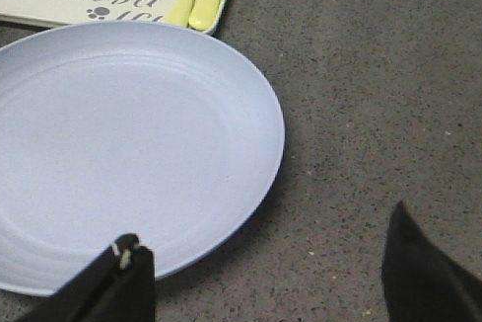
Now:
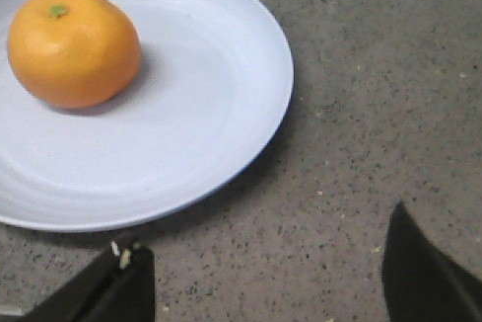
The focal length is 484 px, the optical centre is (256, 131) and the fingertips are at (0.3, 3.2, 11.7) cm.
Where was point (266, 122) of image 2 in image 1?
[259, 183]
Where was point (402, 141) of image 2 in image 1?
[391, 200]
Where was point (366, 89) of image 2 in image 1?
[355, 147]
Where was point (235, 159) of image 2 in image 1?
[228, 220]
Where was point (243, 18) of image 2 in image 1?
[237, 78]
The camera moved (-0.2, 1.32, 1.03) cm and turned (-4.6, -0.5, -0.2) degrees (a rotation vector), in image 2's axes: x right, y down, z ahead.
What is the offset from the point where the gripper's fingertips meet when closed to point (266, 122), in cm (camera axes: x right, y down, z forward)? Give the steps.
Same point in image 1: (259, 183)
Lens distortion: small
With the camera's turn undone = (259, 183) rotated by (4.6, 0.5, 0.2) degrees = (263, 144)
Parallax in y = 144 − 122 = 22 px
Pixels from centre = 144 − 131 = 13 px
Depth = (focal length × move down − pixels from centre × move ahead) / parallax = (484 × 1.32 − 13 × 1.03) / 22 = (638.88 − 13.39) / 22 = 625.49 / 22 = 28.4 cm
Right of the camera = (x − centre x) × depth / focal length = (266 − 256) × 28.4 / 484 = 0.6 cm
Down from the camera = (y − centre y) × depth / focal length = (122 − 131) × 28.4 / 484 = -0.5 cm
Offset = (right, down, depth) − fingertips = (0.6, -0.5, 28.4) − (0.3, 3.2, 11.7) = (0.3, -3.7, 16.7) cm
Between the fingers? no
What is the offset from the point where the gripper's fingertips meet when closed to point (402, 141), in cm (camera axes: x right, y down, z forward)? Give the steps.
Same point in image 1: (391, 200)
Lens distortion: small
With the camera's turn undone = (391, 200) rotated by (4.6, 0.5, 0.2) degrees = (394, 161)
Parallax in y = 161 − 141 = 20 px
Pixels from centre = 161 − 131 = 30 px
Depth = (focal length × move down − pixels from centre × move ahead) / parallax = (484 × 1.32 − 30 × 1.03) / 20 = (638.88 − 30.9) / 20 = 607.98 / 20 = 30.4 cm
Right of the camera = (x − centre x) × depth / focal length = (402 − 256) × 30.4 / 484 = 9.2 cm
Down from the camera = (y − centre y) × depth / focal length = (141 − 131) × 30.4 / 484 = 0.6 cm
Offset = (right, down, depth) − fingertips = (9.2, 0.6, 30.4) − (0.3, 3.2, 11.7) = (8.9, -2.6, 18.7) cm
Between the fingers? no
